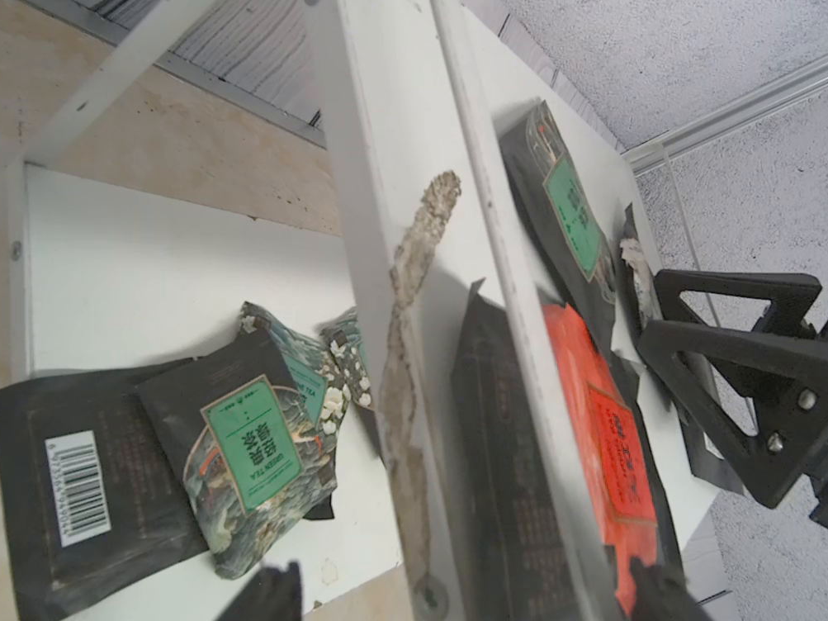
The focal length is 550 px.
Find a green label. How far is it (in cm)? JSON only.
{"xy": [245, 418], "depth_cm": 25.5}
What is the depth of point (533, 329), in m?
0.096
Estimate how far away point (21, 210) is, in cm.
21.9
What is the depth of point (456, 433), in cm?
11.1
